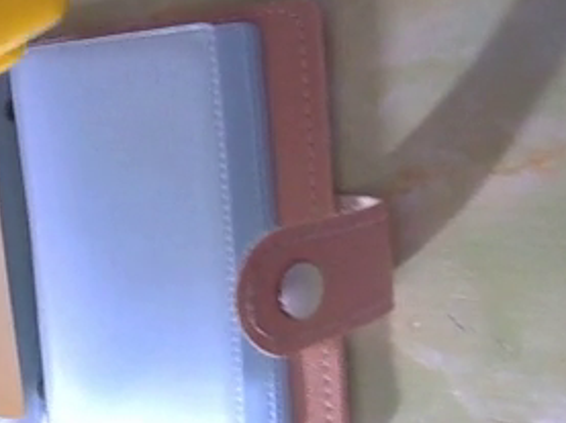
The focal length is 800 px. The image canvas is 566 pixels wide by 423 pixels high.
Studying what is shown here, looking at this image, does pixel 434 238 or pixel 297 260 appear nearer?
pixel 297 260

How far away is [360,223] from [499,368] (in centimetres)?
4.4

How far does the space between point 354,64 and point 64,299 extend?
0.279ft

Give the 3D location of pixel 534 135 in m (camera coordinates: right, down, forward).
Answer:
(0.046, -0.014, 0.158)

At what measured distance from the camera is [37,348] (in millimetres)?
197

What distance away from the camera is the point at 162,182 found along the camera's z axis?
0.172 m

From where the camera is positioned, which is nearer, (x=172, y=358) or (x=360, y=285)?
(x=360, y=285)

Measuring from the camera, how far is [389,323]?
0.172m

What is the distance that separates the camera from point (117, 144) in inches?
6.86

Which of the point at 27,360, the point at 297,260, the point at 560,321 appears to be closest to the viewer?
the point at 297,260

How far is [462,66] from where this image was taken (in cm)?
16.0

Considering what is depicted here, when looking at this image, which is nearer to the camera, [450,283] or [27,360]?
[450,283]

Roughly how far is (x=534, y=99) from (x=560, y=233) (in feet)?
0.084

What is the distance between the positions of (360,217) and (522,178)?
0.109 ft

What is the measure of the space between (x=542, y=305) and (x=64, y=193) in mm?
104

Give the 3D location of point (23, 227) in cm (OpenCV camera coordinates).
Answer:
(-6.5, 0.4, 19.3)

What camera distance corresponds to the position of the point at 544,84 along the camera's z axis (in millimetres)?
156

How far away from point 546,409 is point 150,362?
82 mm

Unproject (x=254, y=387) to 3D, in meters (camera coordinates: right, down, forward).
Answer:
(-0.006, 0.038, 0.171)

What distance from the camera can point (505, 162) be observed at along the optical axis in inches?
6.31

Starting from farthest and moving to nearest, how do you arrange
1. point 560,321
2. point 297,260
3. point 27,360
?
1. point 27,360
2. point 560,321
3. point 297,260

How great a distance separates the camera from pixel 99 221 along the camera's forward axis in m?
0.178

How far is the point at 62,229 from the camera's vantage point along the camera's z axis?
18.2 centimetres
